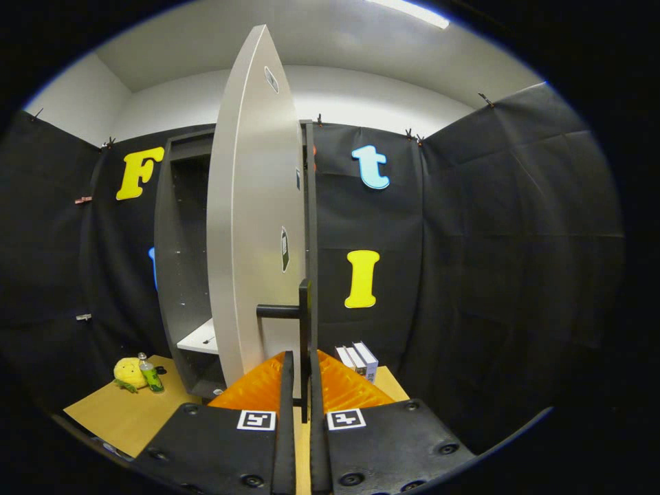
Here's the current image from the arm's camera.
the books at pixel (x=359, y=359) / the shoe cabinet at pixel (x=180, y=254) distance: 63 cm
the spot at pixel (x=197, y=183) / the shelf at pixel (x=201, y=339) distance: 55 cm
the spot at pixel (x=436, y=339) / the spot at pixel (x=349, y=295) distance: 55 cm
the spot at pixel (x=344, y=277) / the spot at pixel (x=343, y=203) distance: 40 cm
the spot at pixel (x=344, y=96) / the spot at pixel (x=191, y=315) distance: 151 cm
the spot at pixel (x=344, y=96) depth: 110 cm
